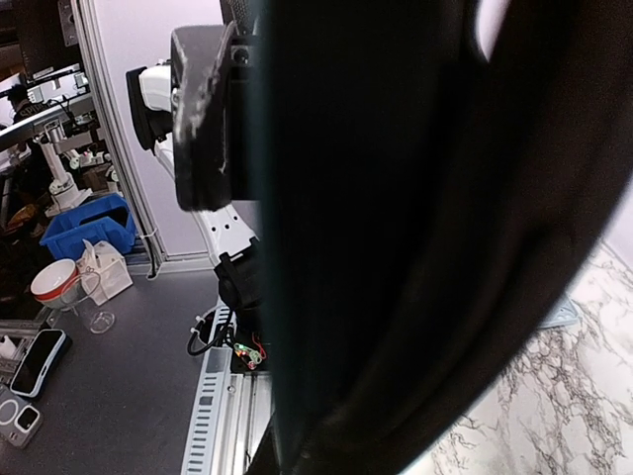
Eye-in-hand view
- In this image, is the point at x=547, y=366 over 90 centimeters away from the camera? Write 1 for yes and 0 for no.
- 0
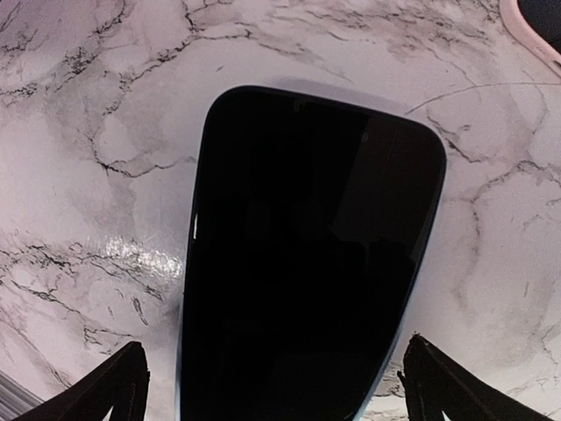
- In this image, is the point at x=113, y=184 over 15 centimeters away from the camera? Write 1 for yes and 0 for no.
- 0
